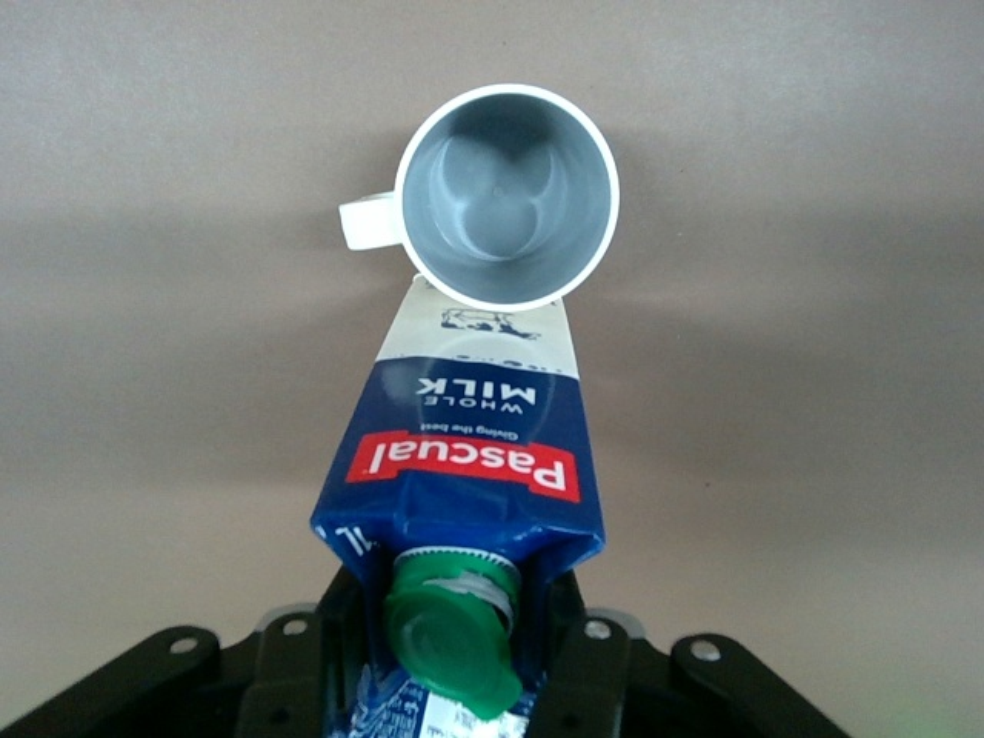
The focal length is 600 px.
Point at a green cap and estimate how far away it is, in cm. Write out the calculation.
Location: (449, 611)
Edge pixels: (450, 547), (454, 698)
Span in pixels = √((454 - 450)² + (698 - 547)²) = 151 px
Real span ≈ 3.3 cm
Distance = focal length · real span / span in pixels = 600 · 3.3 / 151 = 13.1 cm
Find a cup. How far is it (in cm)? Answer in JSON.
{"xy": [500, 206], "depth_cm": 30.8}
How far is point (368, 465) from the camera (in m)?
0.150
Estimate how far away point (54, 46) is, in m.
0.281
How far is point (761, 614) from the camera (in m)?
0.411
